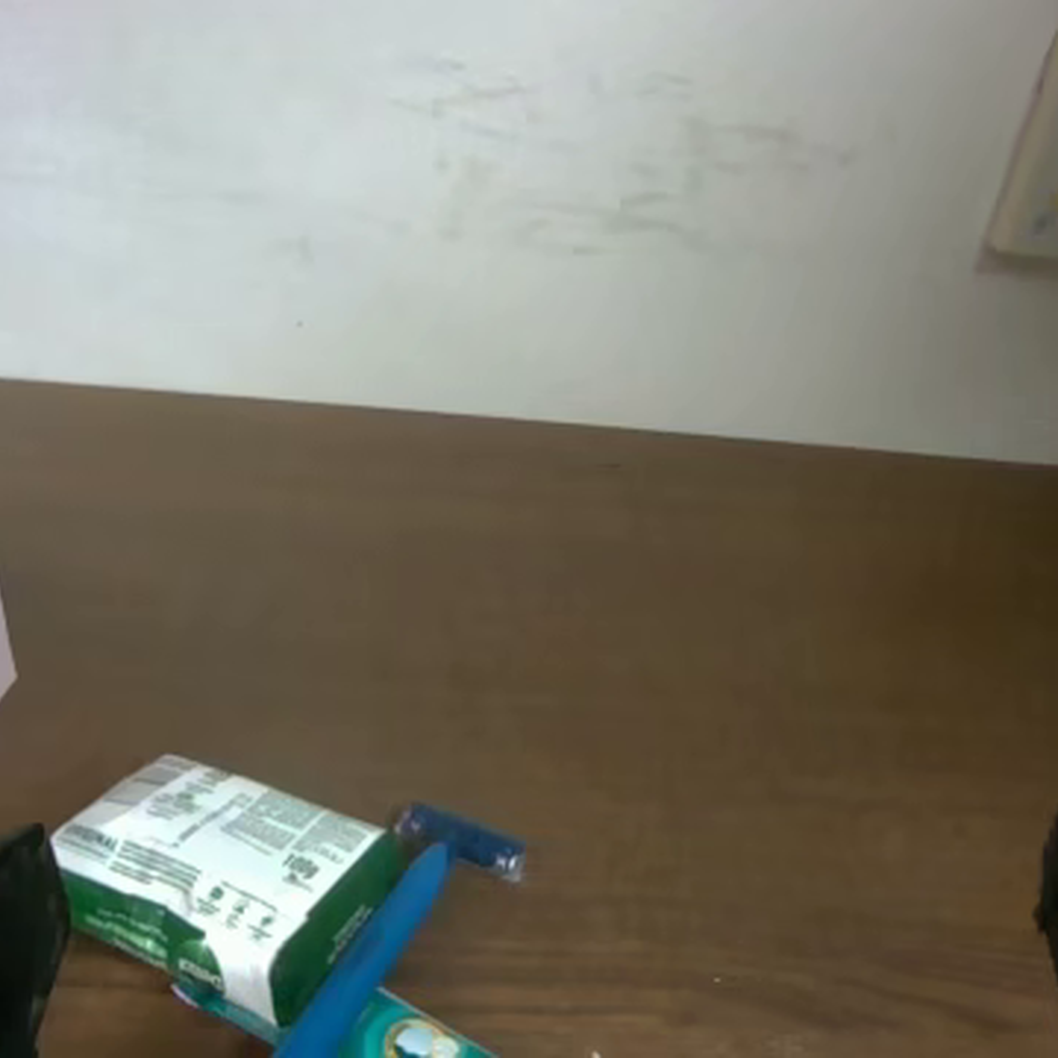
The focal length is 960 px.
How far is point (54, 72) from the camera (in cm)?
51.6
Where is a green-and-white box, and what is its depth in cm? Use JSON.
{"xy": [227, 880], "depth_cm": 24.8}
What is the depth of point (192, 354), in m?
0.600
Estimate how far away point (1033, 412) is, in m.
0.645
